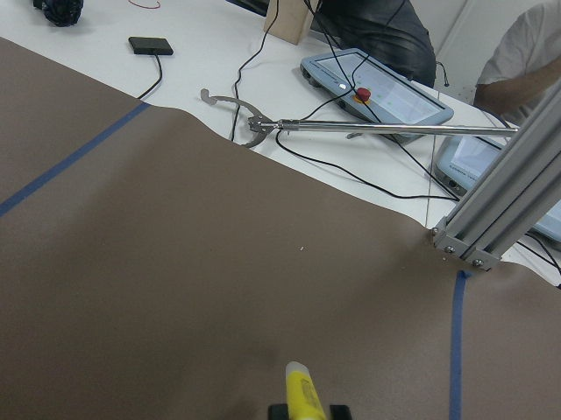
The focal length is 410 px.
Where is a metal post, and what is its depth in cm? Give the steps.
Position in the image: (500, 197)
Endpoints: (495, 160), (552, 207)
Size in pixels = √((552 − 495)² + (207 − 160)²) = 74 px
Actual size ≈ 6.6 cm
Depth = focal length × actual size ÷ size in pixels = 410 × 6.6 ÷ 74 = 36.6 cm
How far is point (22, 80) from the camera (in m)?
0.45
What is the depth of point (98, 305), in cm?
29.8
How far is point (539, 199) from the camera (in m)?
0.37
